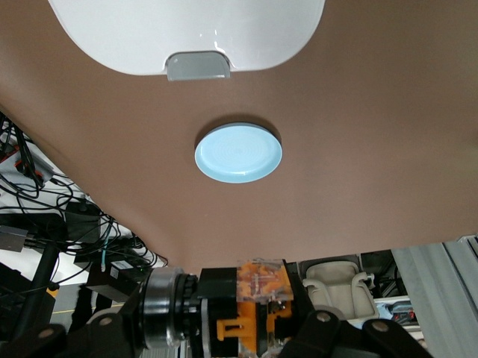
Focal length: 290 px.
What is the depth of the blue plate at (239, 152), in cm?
63.4
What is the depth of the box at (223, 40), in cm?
27.3
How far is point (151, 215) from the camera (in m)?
0.854
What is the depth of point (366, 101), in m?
0.545
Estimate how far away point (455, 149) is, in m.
0.681
